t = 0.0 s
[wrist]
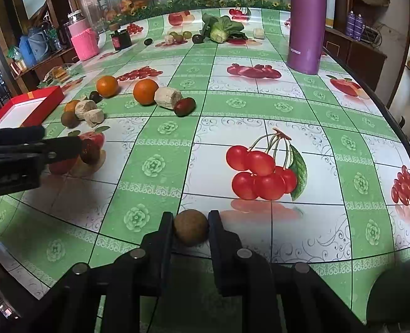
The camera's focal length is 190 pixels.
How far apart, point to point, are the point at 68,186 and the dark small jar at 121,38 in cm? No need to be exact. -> about 50 centimeters
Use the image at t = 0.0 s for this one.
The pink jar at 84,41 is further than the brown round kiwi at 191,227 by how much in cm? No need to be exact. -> about 31 centimeters
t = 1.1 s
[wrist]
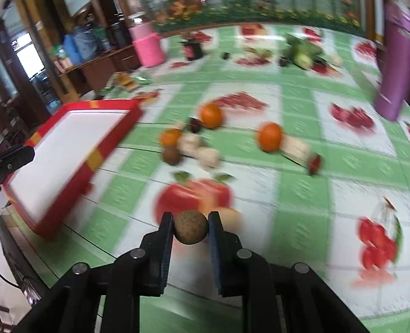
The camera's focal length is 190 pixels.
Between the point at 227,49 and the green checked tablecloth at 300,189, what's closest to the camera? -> the green checked tablecloth at 300,189
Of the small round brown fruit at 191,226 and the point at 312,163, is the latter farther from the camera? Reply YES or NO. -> YES
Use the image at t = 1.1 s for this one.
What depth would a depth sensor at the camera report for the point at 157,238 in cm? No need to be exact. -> about 9 centimeters
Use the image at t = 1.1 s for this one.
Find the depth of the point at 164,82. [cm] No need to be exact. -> about 40 centimeters
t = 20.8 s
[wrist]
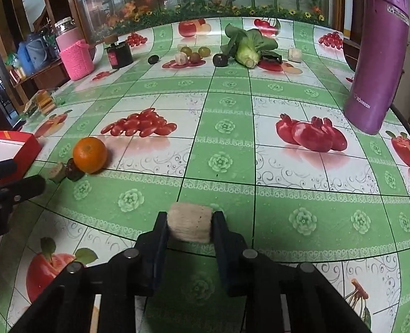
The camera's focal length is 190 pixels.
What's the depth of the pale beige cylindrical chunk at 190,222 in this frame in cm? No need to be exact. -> about 10 centimeters
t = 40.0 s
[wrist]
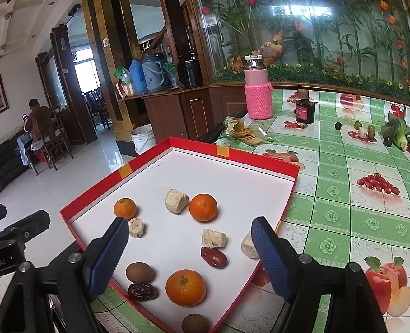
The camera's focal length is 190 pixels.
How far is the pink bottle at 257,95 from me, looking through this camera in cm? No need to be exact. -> about 48 centimeters
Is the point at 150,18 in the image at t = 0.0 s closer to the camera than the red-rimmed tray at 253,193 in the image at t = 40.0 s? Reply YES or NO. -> NO
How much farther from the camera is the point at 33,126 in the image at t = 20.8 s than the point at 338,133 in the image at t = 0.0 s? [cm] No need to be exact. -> 9 centimeters
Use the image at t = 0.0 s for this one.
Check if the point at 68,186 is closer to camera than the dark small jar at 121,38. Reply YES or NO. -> YES
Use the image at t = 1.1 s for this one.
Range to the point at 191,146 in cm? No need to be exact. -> about 21 centimeters
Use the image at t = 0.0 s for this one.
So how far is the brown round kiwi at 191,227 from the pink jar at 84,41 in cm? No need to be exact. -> about 64 centimeters
